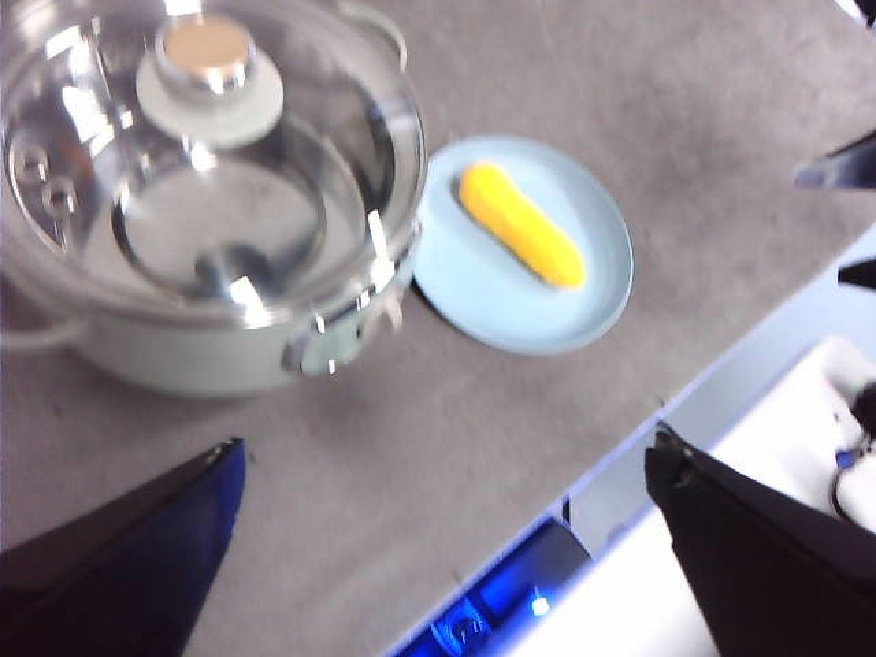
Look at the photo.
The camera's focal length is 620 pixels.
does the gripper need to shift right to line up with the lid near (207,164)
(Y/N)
N
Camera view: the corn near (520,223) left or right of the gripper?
right
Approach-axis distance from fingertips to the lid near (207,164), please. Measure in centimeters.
About 34.4 cm along the axis.
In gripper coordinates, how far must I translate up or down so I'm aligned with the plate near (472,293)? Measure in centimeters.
Move 7.6 cm down.
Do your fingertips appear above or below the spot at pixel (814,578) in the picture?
In the picture, the fingertips are above the spot at pixel (814,578).
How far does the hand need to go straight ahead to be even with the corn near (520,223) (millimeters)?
388 mm along the approach axis.
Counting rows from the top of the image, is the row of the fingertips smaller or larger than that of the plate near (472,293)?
The row number is larger for the fingertips.
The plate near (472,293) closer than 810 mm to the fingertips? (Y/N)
Y
